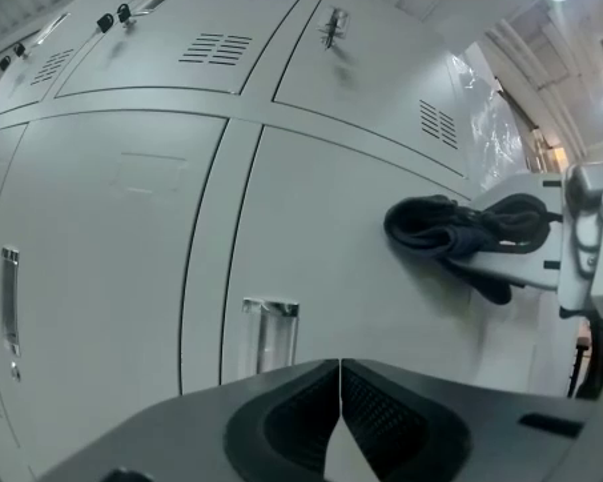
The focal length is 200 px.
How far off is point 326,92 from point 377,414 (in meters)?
0.265

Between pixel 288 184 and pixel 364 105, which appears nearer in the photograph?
pixel 288 184

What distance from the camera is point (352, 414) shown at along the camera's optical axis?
0.083 m

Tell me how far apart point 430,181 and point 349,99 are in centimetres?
13.0

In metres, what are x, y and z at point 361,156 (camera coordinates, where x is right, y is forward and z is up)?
(0.056, 0.183, 0.084)

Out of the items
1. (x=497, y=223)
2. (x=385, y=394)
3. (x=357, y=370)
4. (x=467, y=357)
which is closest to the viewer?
(x=385, y=394)

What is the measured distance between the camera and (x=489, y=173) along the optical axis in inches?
12.62

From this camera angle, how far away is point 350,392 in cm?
8.6

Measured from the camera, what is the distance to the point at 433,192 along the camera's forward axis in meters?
0.195

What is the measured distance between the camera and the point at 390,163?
18.9 cm

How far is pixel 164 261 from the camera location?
0.140m

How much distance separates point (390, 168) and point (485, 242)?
116 mm

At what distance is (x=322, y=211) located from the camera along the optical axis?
168 mm

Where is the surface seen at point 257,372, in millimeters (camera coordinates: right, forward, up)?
(-37, 139, -101)

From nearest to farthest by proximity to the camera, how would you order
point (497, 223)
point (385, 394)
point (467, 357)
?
point (385, 394) → point (497, 223) → point (467, 357)

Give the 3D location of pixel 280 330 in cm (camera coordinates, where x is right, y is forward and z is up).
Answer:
(-1.8, 14.7, -6.9)

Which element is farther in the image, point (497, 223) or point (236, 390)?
point (497, 223)

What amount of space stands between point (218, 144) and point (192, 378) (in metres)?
0.188

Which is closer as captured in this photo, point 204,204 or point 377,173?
point 204,204

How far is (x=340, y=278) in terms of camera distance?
162 mm

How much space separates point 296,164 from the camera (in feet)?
0.557

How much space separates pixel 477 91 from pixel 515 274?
656 millimetres

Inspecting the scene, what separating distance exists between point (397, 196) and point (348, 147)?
0.226 feet
